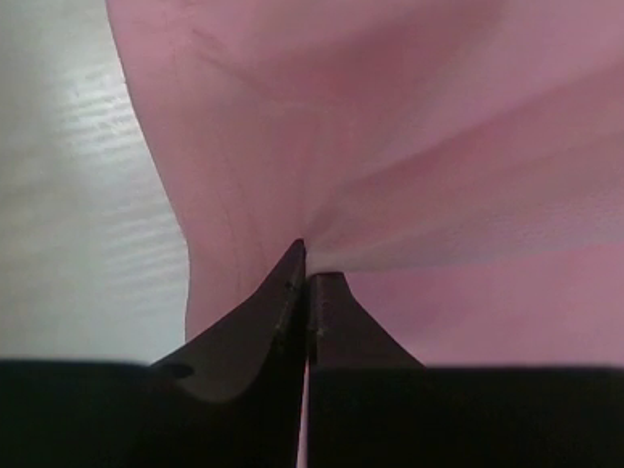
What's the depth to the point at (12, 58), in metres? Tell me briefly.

Roughly 0.177 m.

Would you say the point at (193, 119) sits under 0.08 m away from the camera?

no

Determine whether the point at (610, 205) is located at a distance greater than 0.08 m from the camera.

yes

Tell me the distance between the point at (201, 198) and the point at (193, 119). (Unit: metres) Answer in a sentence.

It's about 0.024 m.

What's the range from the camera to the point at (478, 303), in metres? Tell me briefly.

0.210 m or so.

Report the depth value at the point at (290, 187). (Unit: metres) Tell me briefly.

Somewhere near 0.189 m.

